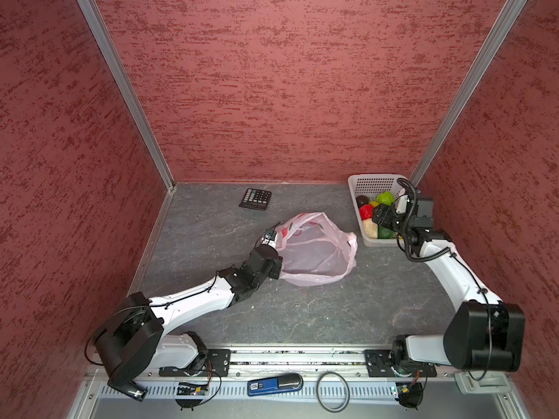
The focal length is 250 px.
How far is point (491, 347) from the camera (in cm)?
40.7
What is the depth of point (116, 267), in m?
0.867
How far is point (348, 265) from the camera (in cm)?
77.5
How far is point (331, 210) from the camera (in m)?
1.145
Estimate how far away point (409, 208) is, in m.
0.680
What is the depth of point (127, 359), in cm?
41.1
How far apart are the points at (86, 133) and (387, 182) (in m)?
1.138
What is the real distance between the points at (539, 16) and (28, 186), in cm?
133.7
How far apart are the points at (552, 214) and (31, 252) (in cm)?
124.4
